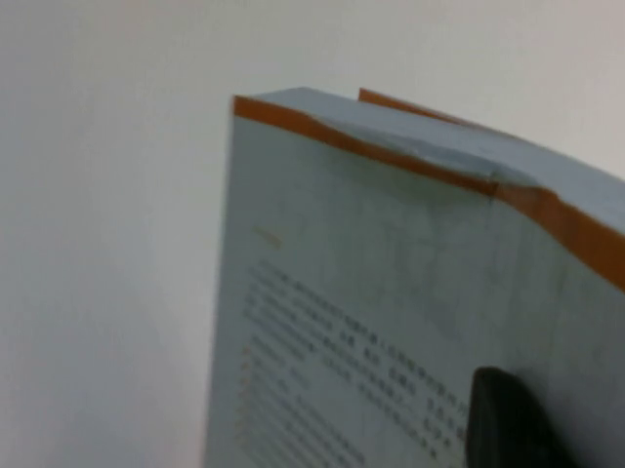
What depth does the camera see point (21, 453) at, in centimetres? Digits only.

50.3

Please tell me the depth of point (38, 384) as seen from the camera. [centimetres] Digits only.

48.6

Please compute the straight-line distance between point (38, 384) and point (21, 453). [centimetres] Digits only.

6.9

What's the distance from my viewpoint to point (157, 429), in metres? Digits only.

0.505

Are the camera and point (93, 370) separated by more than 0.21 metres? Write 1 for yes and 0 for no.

1

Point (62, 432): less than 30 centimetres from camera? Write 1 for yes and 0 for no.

0

